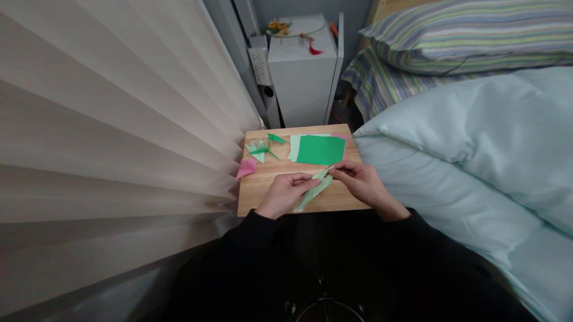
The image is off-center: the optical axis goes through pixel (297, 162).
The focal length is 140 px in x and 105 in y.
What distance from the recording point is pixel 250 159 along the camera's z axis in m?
0.49

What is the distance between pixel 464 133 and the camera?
1.013 feet

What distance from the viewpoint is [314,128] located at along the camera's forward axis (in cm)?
54.7

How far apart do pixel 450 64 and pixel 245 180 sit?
83.2 centimetres

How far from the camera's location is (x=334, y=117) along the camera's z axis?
107.8cm

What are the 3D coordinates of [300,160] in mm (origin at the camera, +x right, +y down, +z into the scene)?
(10, -9, 479)

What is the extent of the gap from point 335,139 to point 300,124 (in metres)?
0.38

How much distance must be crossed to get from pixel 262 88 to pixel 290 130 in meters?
0.41

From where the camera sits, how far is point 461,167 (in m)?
0.32

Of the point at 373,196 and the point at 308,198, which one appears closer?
the point at 373,196

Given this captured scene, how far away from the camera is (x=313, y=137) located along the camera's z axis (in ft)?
1.73

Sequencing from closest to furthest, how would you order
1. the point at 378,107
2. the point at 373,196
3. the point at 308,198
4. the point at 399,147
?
the point at 373,196 → the point at 308,198 → the point at 399,147 → the point at 378,107

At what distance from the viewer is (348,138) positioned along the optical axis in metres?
0.52

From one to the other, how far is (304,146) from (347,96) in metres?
0.94

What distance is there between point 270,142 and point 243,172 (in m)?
0.17

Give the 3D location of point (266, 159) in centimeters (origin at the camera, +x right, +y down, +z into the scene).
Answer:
(-10.8, -1.4, 49.2)

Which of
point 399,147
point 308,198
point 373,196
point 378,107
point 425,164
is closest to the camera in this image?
point 373,196

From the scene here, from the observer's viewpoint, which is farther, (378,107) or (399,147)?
(378,107)

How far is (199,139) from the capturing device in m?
0.31

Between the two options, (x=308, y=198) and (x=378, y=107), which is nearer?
(x=308, y=198)

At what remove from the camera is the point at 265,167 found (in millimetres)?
478

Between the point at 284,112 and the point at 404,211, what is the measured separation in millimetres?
710

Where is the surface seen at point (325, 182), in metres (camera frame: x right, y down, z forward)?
(0.054, 0.049, 0.271)
